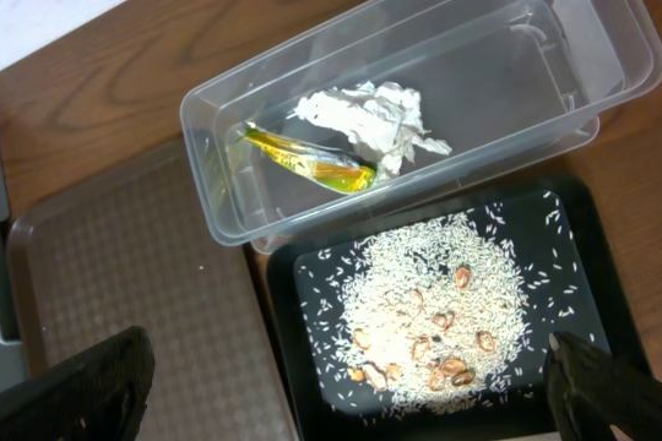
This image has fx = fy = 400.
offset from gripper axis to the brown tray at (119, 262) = 0.252 meters to the left, 0.156 meters down
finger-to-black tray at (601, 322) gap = 0.308 meters
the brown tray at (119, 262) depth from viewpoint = 0.441 meters
